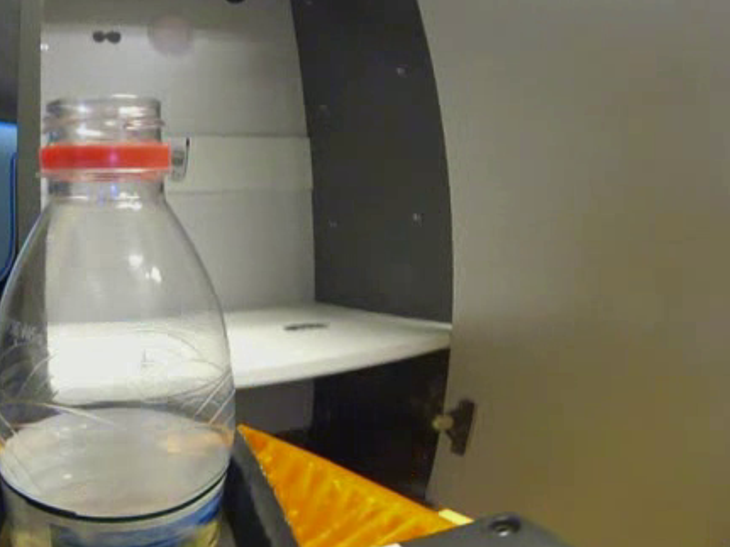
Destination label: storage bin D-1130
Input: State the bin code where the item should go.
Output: D-1130
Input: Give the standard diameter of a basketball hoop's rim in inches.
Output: 18 inches
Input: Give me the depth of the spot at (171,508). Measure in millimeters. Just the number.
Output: 103
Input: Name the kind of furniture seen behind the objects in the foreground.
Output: an open cabinet
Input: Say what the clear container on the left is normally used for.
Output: holding drinks
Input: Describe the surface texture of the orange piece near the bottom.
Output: ridged
